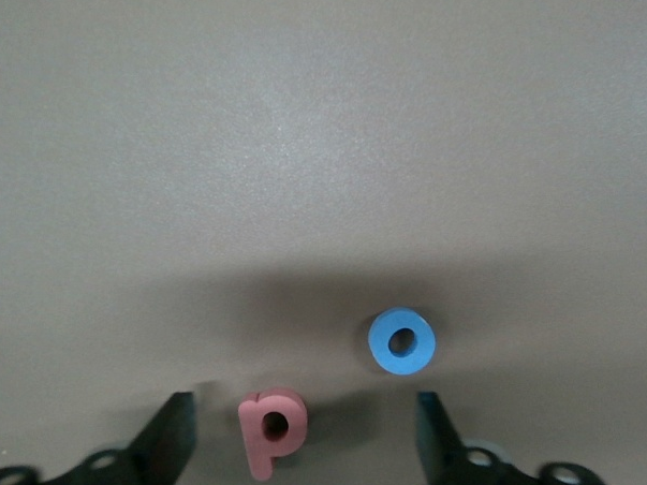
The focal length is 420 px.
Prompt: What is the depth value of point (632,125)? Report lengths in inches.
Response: approximately 6.3 inches

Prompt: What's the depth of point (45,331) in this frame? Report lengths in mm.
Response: approximately 162 millimeters

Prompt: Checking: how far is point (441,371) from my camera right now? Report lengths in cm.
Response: approximately 16.5 centimeters

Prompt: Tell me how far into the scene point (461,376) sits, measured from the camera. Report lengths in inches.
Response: approximately 6.5 inches

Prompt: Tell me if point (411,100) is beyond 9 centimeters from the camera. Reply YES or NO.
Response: YES

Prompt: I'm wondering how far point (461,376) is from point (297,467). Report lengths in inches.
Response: approximately 3.0 inches

